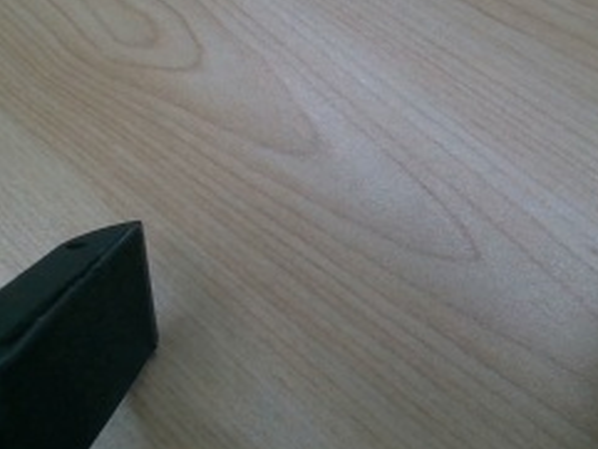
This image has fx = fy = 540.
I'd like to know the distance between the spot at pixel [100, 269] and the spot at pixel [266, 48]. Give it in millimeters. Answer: 73 millimeters.
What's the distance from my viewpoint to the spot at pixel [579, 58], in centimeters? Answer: 12 centimeters.
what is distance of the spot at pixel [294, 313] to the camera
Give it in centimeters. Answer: 10 centimeters.
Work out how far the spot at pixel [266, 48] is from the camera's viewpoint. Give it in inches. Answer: 5 inches.
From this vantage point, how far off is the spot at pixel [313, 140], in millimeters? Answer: 115 millimeters.
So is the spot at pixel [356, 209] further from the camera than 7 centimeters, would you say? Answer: Yep.
